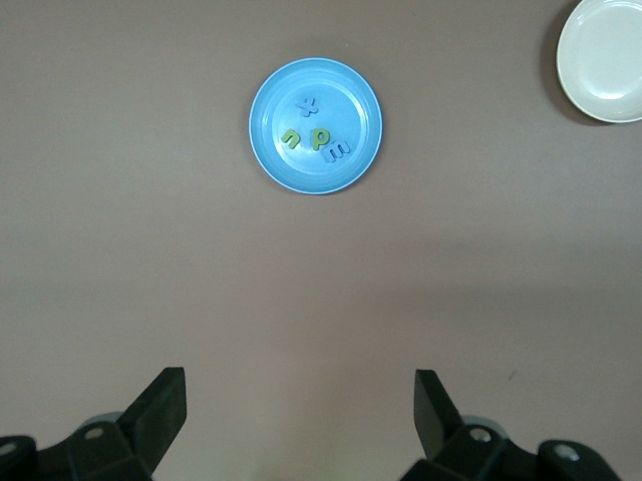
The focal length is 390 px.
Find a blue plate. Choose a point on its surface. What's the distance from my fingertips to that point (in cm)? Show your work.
Where the fingertips would meet: pixel (299, 391), depth ≈ 16.4 cm
Blue plate: pixel (315, 114), depth ≈ 59.4 cm
Ahead = object depth − fingertip depth = 59.4 − 16.4 = 43.0 cm
Right of the fingertips ≈ -0.3 cm
Down from the fingertips ≈ -26.1 cm
Distance = √(ahead² + right² + down²) = √(43.0² + (-0.3)² + (-26.1)²) = 50.3 cm
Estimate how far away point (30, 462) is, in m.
0.098
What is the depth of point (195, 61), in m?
0.591
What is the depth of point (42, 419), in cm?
67.4
